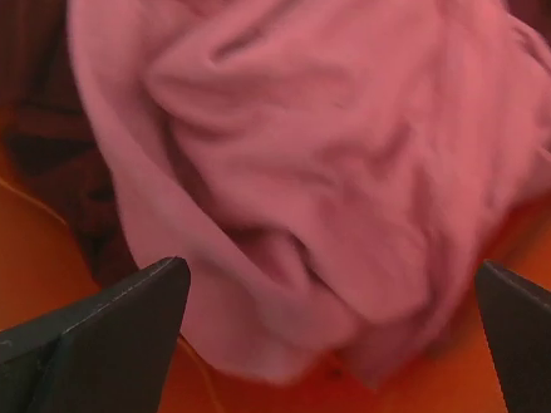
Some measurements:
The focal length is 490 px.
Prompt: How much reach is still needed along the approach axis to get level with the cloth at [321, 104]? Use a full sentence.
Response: The along-axis distance from the fingertips to the cloth at [321, 104] works out to 5.7 centimetres.

